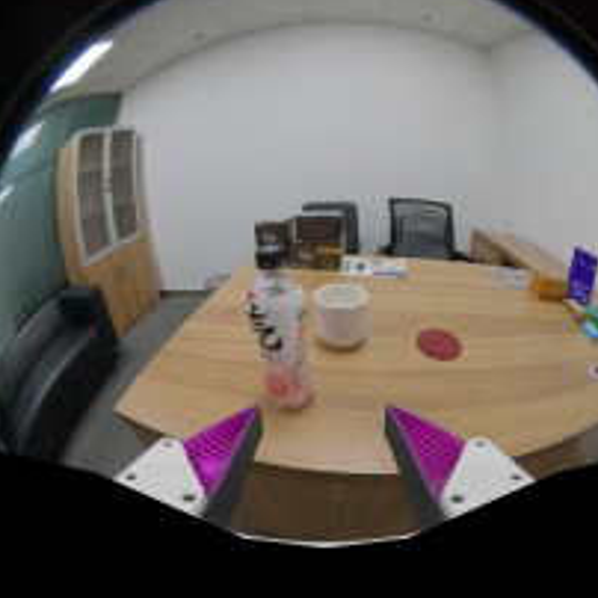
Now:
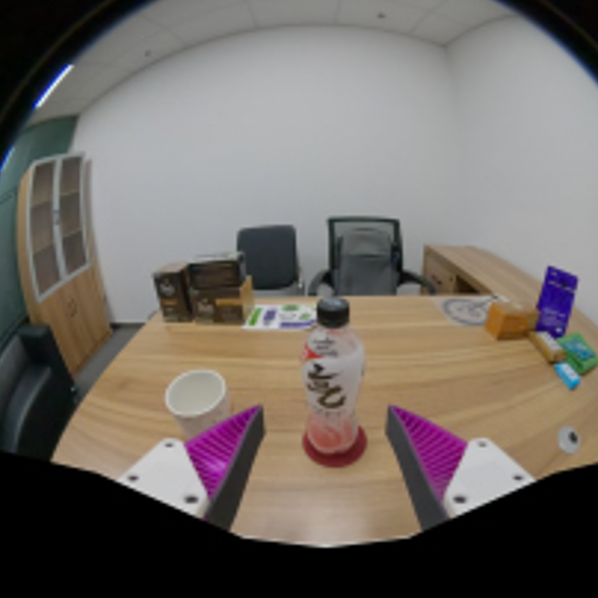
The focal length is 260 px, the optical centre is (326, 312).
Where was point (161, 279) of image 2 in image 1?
[263, 229]
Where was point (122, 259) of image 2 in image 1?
[178, 228]
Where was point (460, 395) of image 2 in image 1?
[516, 327]
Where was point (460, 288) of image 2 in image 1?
[505, 265]
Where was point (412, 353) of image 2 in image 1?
[479, 299]
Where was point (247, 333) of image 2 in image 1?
[344, 277]
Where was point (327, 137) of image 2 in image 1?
[384, 125]
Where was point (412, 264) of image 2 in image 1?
[462, 245]
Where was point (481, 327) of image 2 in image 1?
[525, 290]
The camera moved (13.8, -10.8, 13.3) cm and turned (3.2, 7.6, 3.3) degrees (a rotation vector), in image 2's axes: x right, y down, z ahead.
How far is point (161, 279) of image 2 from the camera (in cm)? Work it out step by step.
Same point in image 1: (263, 229)
Lens distortion: too large to triangulate
Estimated depth ≈ 57.6 cm
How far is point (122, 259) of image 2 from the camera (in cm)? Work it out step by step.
Same point in image 1: (178, 228)
Lens distortion: too large to triangulate
Estimated depth ≈ 168.6 cm
